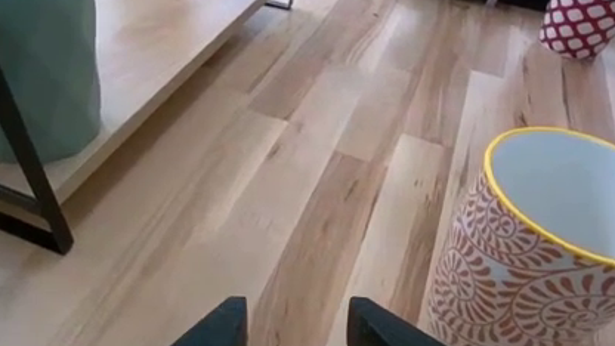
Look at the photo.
- Would a hand coming straight in from the left edge of the frame pass the teal mug @ (x=6, y=40)'s horizontal position before reaching the orange-leaf mug @ (x=553, y=247)'s?
= yes
- Does the right side of the frame lie nearer to the teal mug @ (x=6, y=40) than the left side does?
= no
- In the picture, is moving to the orange-leaf mug @ (x=553, y=247) from the centre a move away from or towards the left edge?
= away from
